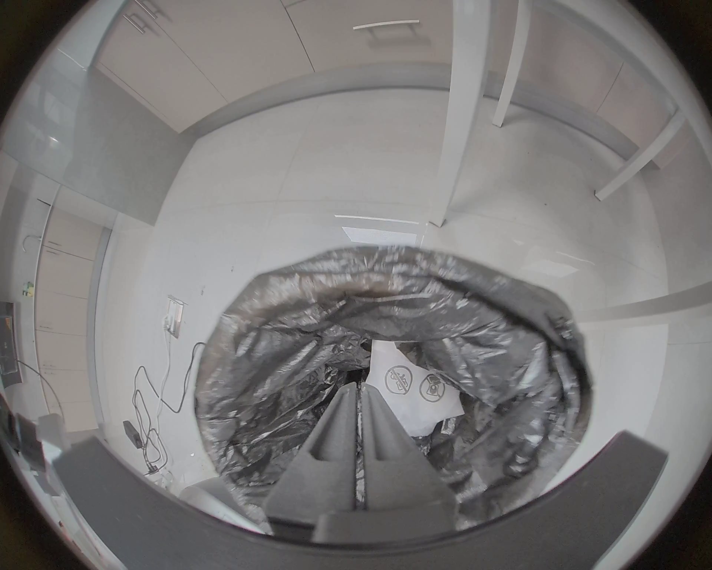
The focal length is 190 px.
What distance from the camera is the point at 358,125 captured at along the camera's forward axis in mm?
420

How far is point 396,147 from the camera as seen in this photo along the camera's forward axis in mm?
382

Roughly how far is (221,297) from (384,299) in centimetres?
48.9

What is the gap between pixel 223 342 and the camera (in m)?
0.099

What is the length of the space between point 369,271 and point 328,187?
15.29 inches

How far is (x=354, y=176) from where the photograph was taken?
1.286 ft

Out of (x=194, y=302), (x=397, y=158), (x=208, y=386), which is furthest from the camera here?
(x=194, y=302)

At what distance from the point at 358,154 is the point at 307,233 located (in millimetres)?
228

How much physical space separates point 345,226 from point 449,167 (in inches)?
8.92

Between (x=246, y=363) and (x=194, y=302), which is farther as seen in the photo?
(x=194, y=302)

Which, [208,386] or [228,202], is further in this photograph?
[228,202]

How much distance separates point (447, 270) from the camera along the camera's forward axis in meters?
0.070

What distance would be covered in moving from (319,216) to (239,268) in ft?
0.768

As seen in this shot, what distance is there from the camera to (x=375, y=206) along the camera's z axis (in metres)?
0.368

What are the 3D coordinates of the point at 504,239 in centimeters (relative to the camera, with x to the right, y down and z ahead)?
(27.8, -8.6, 30.0)

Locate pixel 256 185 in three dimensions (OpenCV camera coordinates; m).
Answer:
(-0.280, -0.280, 0.462)

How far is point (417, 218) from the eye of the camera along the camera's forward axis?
0.345m

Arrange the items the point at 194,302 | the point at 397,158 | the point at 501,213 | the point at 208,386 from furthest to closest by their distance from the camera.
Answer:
the point at 194,302 > the point at 397,158 > the point at 501,213 > the point at 208,386

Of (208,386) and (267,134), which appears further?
(267,134)

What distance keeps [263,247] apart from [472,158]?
517 millimetres

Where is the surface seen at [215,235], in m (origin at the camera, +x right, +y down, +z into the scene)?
(-0.407, -0.147, 0.469)

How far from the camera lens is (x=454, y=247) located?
32.2cm

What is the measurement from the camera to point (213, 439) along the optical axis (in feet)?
0.318
